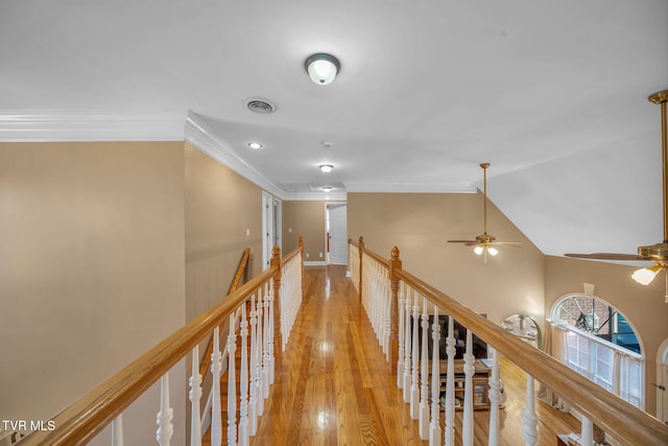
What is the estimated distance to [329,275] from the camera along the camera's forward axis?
6.45 m

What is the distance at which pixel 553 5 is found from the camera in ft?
4.00

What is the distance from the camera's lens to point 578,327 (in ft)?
19.7

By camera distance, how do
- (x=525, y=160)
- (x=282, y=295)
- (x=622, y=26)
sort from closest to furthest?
(x=622, y=26) → (x=282, y=295) → (x=525, y=160)

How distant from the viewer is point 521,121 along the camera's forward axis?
8.20 feet

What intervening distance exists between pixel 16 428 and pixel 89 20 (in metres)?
3.50

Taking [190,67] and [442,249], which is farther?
[442,249]

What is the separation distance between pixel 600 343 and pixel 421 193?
455cm

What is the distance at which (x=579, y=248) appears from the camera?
4.96 metres

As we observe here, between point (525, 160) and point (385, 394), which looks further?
point (525, 160)

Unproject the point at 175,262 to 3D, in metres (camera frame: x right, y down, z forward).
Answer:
(-1.52, 0.38, 2.41)

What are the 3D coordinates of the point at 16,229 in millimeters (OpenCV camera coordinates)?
(-3022, 60, 2383)

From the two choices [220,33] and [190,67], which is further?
[190,67]

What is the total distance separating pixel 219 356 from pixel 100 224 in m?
2.32

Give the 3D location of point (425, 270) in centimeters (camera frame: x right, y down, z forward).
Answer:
(215, 110, 589)

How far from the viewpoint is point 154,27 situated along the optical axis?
1.35 meters

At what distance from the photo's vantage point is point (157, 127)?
239 centimetres

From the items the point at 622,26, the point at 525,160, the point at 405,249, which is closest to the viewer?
the point at 622,26

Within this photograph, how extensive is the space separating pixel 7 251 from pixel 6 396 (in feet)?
4.47

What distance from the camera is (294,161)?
13.0 ft

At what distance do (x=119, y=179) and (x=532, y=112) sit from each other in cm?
395

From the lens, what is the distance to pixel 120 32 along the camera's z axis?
1.38 m

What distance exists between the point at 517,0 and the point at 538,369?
5.17 feet
